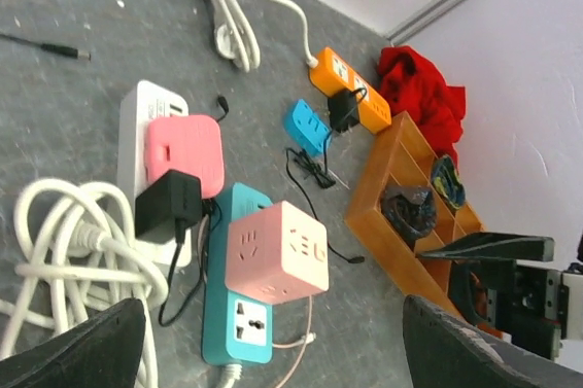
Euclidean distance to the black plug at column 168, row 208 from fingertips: 15.9 centimetres
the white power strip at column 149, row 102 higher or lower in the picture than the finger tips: higher
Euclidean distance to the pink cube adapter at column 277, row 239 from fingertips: 17.9 centimetres
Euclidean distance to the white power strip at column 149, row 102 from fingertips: 27.4 centimetres
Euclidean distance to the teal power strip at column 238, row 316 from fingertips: 21.3 centimetres
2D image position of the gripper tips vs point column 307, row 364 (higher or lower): higher
